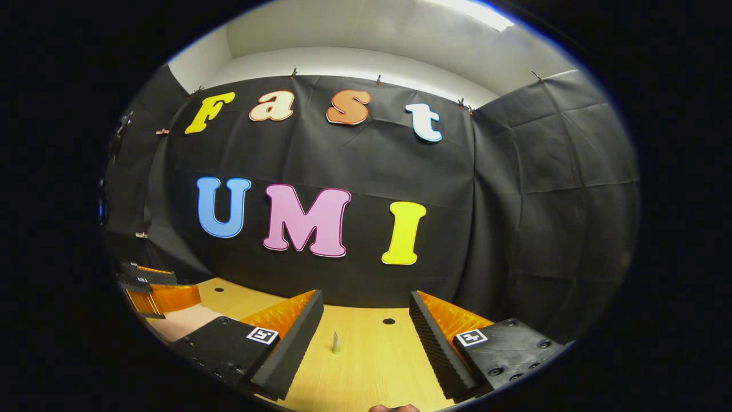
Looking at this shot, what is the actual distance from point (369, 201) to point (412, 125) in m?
0.485

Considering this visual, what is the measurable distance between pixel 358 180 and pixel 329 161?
0.488ft

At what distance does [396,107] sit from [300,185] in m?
0.650

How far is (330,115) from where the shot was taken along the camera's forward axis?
729 millimetres

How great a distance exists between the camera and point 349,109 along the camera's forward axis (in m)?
0.745

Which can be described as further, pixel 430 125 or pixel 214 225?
pixel 430 125

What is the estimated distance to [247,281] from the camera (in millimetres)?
722

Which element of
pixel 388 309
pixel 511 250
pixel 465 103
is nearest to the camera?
pixel 511 250

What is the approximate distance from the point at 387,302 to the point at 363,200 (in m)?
0.554

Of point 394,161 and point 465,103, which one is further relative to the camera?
point 465,103

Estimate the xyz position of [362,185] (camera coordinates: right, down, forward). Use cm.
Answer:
(-1.5, -11.9, 73.8)

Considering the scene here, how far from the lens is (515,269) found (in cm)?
56.4

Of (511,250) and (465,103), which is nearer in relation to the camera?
(511,250)

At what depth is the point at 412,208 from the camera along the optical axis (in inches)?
30.24

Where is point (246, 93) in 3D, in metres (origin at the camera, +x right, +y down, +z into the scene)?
(-0.644, -0.715, 0.620)

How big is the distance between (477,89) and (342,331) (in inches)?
76.79

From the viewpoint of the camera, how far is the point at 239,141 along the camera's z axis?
0.648m

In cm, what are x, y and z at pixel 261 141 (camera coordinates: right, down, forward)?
(-46.7, -35.1, 66.9)

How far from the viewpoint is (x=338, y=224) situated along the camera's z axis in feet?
2.363

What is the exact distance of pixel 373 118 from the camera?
0.756 m

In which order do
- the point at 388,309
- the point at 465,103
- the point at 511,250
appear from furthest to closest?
the point at 465,103
the point at 388,309
the point at 511,250

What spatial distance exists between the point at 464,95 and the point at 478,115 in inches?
10.50

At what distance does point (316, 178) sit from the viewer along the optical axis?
0.706 meters
